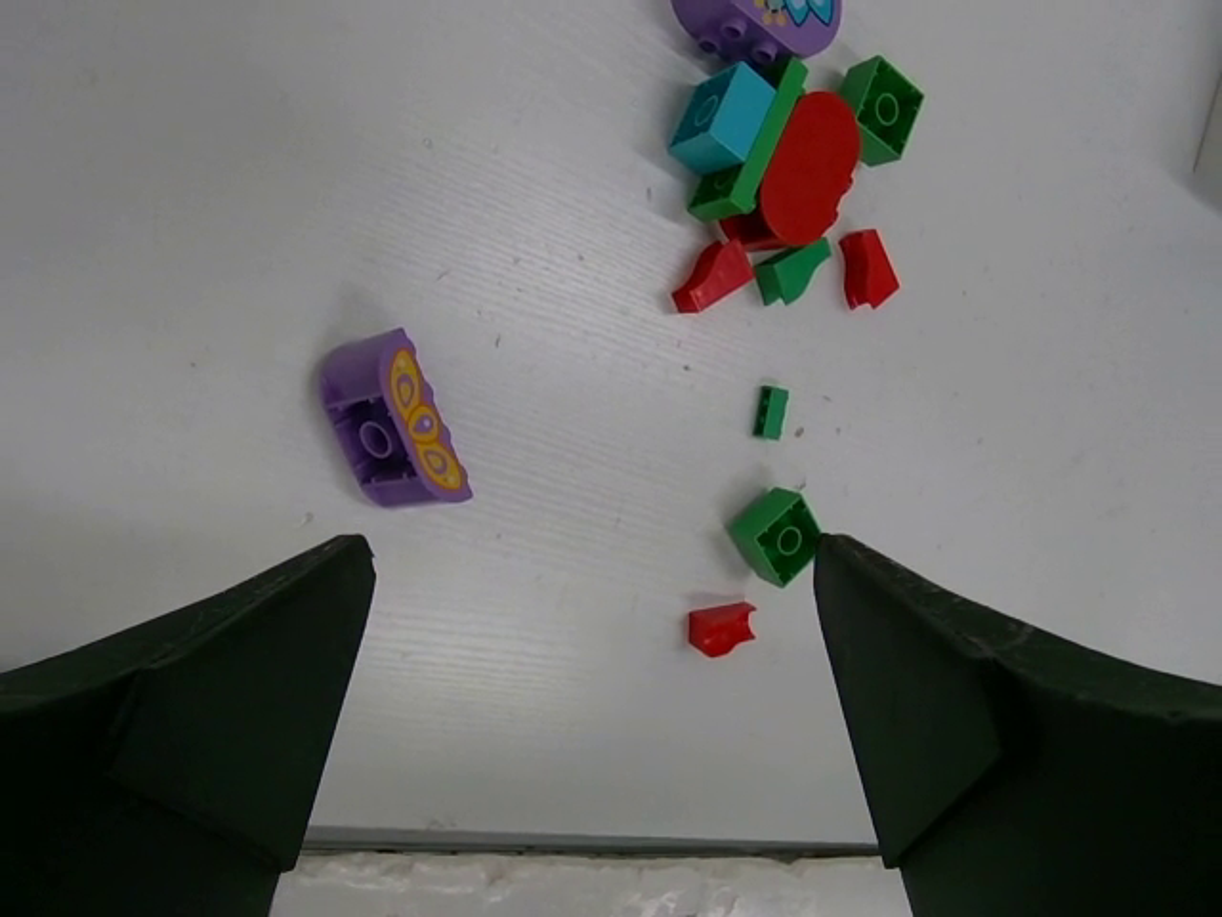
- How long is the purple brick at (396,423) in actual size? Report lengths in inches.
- That's around 2.3 inches.
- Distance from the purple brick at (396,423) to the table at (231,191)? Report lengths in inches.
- Around 3.6 inches.
